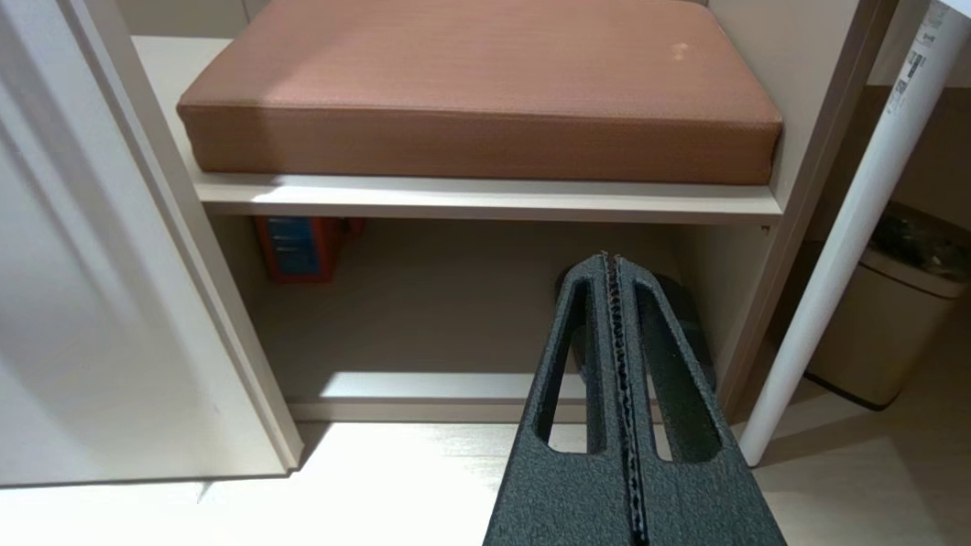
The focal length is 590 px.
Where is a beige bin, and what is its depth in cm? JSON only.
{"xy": [921, 261], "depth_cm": 83.5}
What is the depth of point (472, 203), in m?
0.668
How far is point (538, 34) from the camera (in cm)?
80.4
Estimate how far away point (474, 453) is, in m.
0.918
